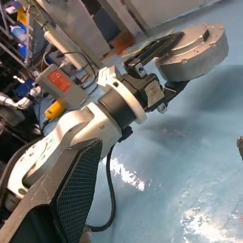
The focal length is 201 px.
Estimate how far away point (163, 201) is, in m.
0.213
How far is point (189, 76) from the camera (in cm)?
22.8
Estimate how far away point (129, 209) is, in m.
0.233
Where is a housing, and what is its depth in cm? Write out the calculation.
Position in the image: (192, 48)
Endpoints: (158, 70), (225, 34)
Size in the image = √((225 − 158)² + (70 − 34)²) = 76 px
Actual size ≈ 8.3 cm
Distance from the camera = focal length × actual size / size in the image = 201 × 8.3 / 76 = 22.0 cm
